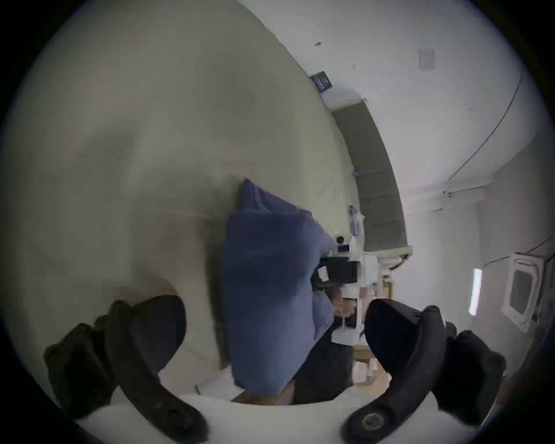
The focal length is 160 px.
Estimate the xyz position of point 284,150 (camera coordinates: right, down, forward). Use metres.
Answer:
(0.011, -0.122, 0.261)

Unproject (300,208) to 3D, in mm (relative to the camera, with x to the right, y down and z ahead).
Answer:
(39, -24, 277)

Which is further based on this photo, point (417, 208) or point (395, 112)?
point (417, 208)

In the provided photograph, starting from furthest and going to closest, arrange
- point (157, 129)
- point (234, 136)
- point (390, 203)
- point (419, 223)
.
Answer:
point (419, 223)
point (390, 203)
point (234, 136)
point (157, 129)

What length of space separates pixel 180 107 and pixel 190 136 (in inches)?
1.31

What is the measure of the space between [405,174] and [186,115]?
364.3 cm

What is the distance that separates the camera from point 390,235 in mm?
836

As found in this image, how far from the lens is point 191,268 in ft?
0.349

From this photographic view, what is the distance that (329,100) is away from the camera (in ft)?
3.438

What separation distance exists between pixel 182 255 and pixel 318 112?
0.770 metres

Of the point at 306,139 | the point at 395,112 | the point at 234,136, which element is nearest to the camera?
the point at 234,136

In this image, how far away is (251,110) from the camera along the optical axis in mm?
198

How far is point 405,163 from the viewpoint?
2.078 metres

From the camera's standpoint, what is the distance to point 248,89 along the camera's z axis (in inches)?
7.87

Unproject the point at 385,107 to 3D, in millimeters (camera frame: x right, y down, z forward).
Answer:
(987, -1060, 1038)

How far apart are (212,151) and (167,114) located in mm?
56

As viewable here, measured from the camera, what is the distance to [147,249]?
0.265 ft

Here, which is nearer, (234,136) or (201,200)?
(201,200)

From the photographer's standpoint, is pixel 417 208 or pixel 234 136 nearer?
pixel 234 136

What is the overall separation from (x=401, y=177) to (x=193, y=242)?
3.816m

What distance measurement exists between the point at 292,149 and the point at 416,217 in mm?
5816

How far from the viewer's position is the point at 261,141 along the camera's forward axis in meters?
0.207

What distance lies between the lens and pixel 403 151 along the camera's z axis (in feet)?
5.761
